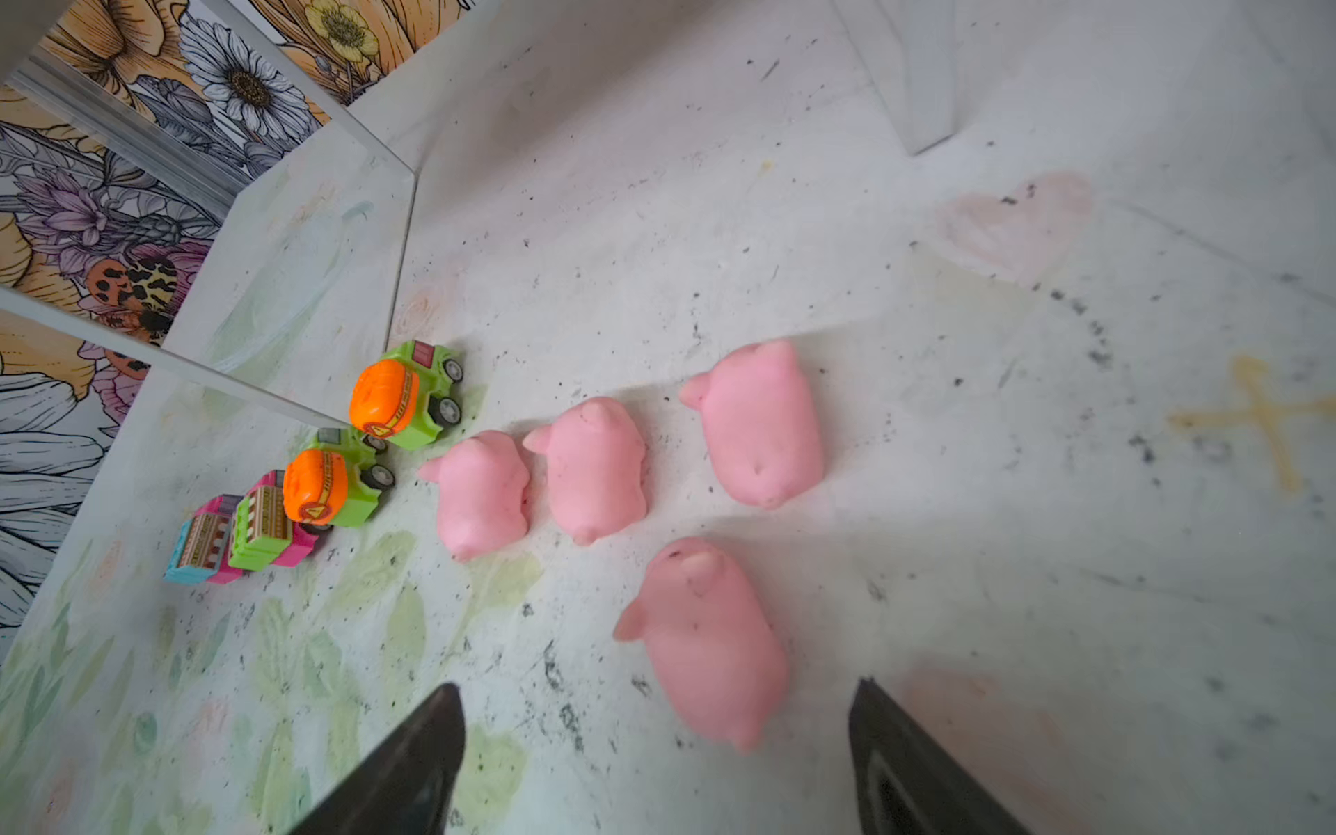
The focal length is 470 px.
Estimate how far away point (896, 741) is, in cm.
7.4
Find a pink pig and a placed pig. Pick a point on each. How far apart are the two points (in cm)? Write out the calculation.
Pink pig: at (698, 618), depth ≈ 11.0 cm
Placed pig: at (591, 444), depth ≈ 14.4 cm
Offset in the image plane ≈ 4.8 cm
Depth offset = 14.4 − 11.0 = 3.4 cm
Straight-line distance = √(offset in the image plane² + depth offset²) = √(4.8² + 3.4²) = 5.9 cm
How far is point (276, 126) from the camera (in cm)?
58.0
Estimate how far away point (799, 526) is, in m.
0.129
